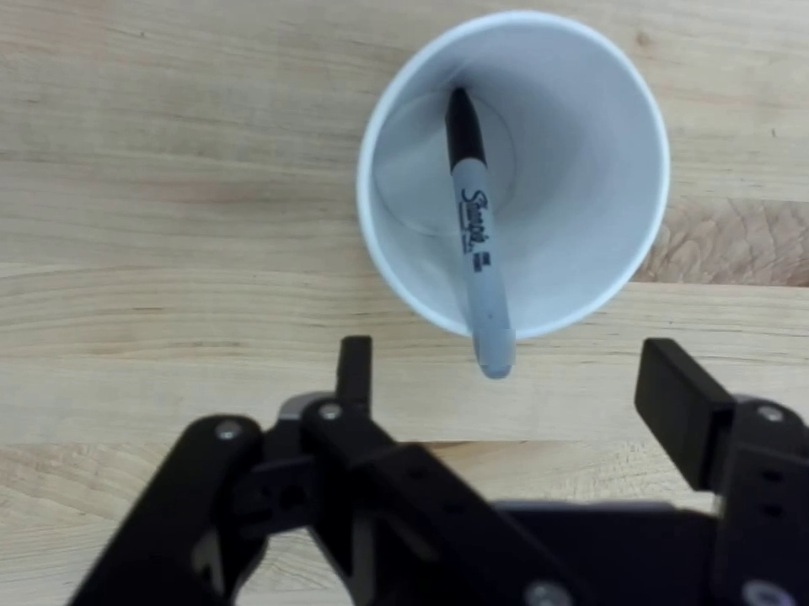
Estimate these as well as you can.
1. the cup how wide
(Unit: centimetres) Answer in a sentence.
It measures about 8.7 cm.
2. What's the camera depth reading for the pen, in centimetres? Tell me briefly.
Around 19.0 cm.
